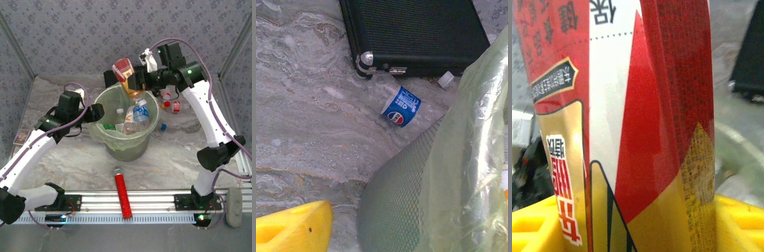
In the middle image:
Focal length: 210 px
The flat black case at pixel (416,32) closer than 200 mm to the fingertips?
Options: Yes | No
No
